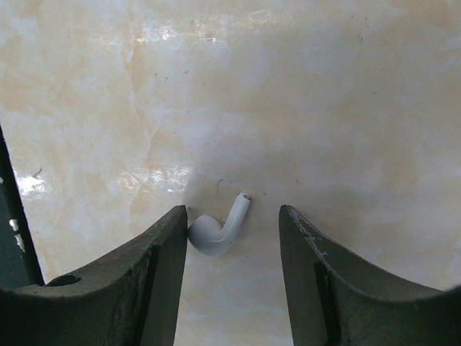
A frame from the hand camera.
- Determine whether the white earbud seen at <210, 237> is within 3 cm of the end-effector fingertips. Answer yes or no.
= Yes
